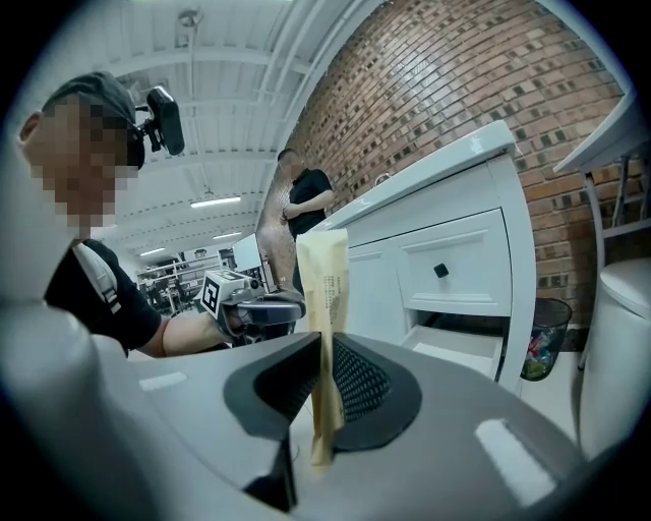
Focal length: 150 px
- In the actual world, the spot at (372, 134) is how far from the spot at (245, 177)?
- roughly 3.408 metres
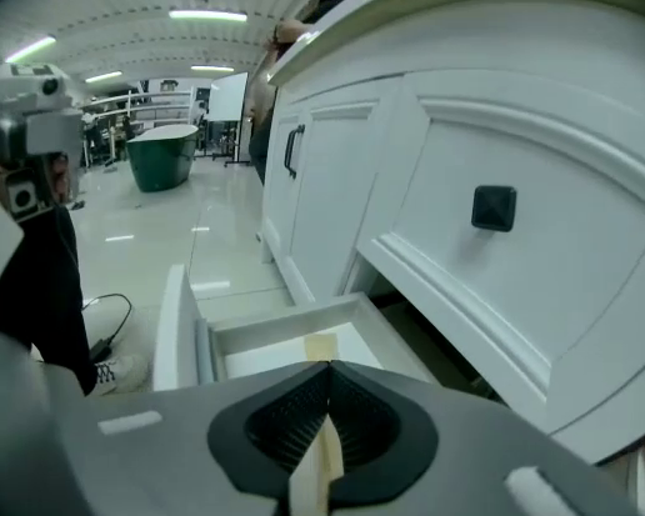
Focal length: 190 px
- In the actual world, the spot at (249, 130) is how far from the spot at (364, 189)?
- roughly 3.961 metres
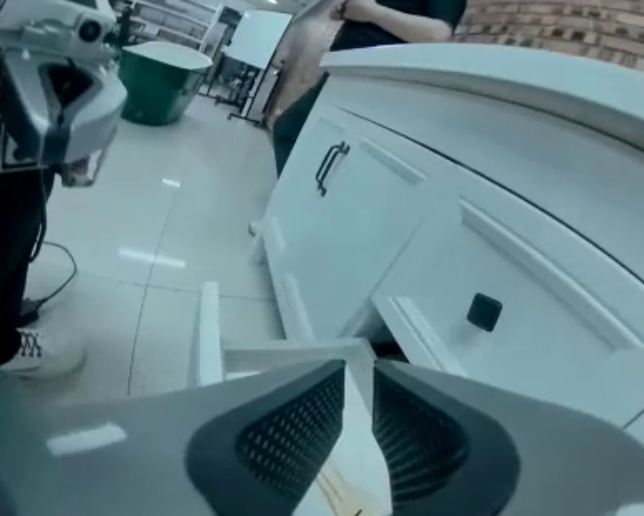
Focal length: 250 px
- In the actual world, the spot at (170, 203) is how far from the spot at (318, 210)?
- roughly 0.881 metres
